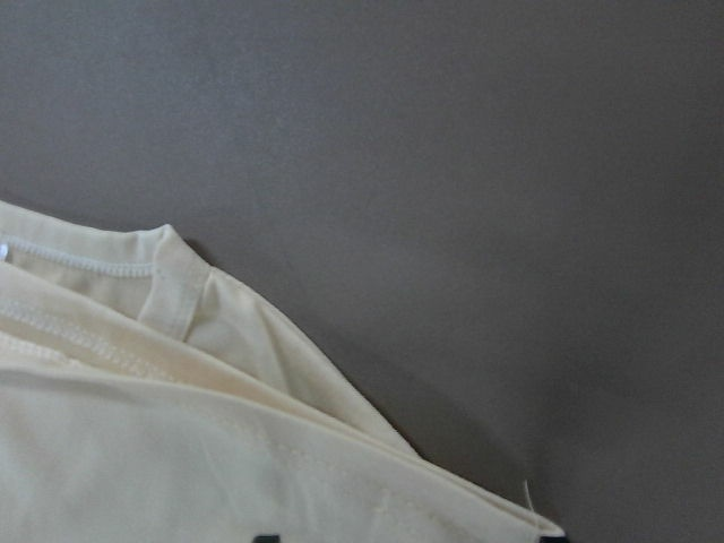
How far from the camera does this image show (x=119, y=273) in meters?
0.190

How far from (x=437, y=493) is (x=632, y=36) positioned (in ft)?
0.486

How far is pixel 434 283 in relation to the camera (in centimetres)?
16.5

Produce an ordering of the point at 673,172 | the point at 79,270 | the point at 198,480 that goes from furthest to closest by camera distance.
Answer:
the point at 79,270, the point at 198,480, the point at 673,172

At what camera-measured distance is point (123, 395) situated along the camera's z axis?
7.23 inches

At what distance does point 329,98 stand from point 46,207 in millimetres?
118

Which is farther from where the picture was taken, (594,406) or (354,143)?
(354,143)

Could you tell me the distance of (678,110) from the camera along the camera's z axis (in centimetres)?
15.1

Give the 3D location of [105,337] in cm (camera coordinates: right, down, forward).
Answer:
(-9.1, 2.4, 18.5)

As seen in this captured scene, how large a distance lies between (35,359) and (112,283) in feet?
0.132

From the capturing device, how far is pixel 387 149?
0.171m

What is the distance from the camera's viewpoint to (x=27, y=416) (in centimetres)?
19.2

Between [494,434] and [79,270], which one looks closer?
[494,434]

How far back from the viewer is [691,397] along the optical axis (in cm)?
14.6

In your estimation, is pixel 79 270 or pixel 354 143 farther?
pixel 79 270

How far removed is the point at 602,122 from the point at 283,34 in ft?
0.359

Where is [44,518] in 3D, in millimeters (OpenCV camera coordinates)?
(-115, 90, 188)

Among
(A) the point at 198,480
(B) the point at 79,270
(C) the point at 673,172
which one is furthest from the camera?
(B) the point at 79,270

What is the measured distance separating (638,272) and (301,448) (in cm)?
11.4

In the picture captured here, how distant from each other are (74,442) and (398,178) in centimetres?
14.9

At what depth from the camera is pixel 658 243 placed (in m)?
0.151

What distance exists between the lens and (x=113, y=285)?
0.626 feet

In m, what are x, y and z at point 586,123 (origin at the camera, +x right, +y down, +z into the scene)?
(0.067, -0.044, 0.157)
